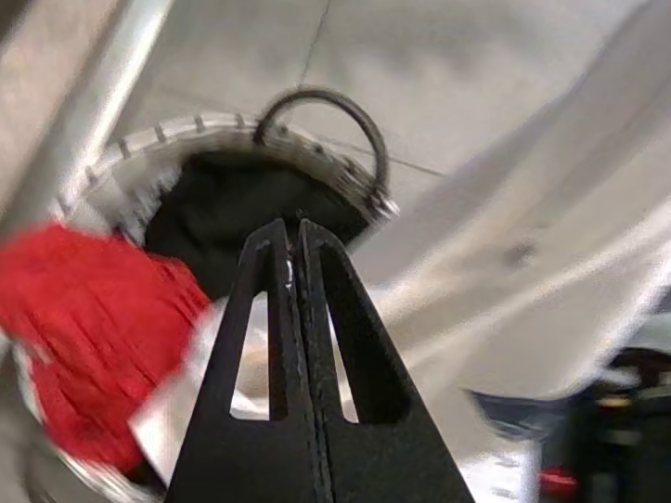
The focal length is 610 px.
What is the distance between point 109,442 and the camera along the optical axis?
19.05 inches

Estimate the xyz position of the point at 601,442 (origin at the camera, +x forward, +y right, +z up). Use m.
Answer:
(0.635, 0.257, -0.188)

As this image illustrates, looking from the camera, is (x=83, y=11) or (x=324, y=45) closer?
(x=83, y=11)

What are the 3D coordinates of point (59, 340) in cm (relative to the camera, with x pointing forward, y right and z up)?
(46.3, -22.4, -7.2)

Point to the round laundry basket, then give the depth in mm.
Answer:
(162, 142), 588 mm

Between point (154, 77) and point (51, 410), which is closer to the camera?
point (51, 410)

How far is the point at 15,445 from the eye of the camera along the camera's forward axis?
713mm

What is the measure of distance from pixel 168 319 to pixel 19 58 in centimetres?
38.6

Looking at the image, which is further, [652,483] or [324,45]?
[324,45]

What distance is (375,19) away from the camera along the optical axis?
110.0cm

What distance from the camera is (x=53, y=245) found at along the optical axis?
0.494 metres

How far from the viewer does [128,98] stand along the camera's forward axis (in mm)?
941

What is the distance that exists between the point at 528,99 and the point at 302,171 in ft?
2.043

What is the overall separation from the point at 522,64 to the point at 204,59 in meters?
0.548

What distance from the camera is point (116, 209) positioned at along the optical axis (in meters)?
0.624

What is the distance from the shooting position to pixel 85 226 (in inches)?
22.83

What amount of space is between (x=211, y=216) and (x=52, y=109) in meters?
0.240

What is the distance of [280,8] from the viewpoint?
1.073m
